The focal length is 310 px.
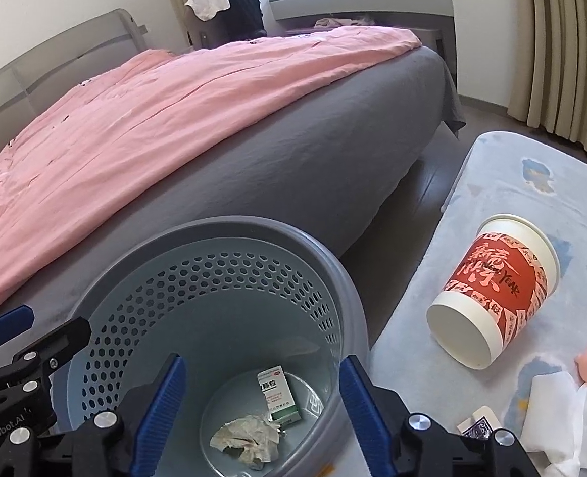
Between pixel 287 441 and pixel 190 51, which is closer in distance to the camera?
pixel 287 441

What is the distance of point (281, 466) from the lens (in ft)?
0.411

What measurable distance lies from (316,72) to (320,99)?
3.31 inches

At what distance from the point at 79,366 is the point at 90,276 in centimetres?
10.0

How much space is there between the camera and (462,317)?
0.143m

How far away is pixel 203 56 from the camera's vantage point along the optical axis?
38.80 inches

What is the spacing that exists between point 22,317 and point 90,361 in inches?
4.39

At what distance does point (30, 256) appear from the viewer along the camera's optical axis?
0.255m

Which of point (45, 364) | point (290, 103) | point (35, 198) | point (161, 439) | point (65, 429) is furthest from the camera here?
point (290, 103)

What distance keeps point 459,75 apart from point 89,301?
2.081 m

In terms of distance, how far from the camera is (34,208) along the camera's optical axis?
304 mm

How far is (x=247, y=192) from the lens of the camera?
0.382m

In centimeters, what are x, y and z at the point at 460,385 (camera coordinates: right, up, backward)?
(10.9, -8.7, -15.9)

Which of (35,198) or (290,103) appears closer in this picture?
(35,198)

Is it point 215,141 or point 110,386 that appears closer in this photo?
point 110,386

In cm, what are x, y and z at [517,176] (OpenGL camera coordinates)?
(27.6, 8.6, -30.5)

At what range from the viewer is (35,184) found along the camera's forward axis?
1.288 ft

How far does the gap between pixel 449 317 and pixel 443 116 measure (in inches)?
40.34

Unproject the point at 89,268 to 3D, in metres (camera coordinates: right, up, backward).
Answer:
(-0.219, -0.026, -0.281)

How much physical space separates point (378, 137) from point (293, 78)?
0.672 feet

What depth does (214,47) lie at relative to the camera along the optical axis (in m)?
1.661

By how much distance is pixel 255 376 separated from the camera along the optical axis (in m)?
0.417

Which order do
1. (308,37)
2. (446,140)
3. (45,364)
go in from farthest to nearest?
(446,140) > (308,37) > (45,364)
